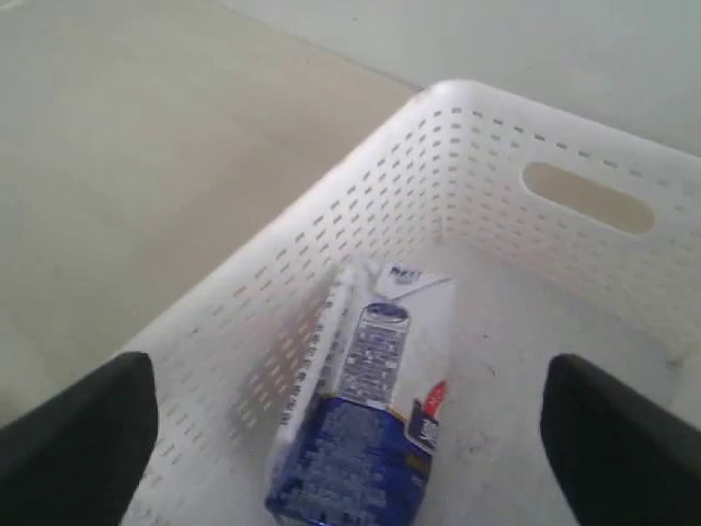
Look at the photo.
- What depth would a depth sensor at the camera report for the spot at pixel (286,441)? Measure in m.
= 0.181
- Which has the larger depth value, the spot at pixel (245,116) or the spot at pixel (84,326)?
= spot at pixel (245,116)
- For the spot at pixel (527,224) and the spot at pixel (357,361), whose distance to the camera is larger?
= spot at pixel (527,224)
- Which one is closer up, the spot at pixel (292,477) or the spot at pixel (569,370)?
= spot at pixel (569,370)
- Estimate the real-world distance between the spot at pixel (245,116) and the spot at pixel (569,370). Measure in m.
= 0.337
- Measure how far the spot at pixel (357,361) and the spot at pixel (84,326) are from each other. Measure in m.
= 0.169
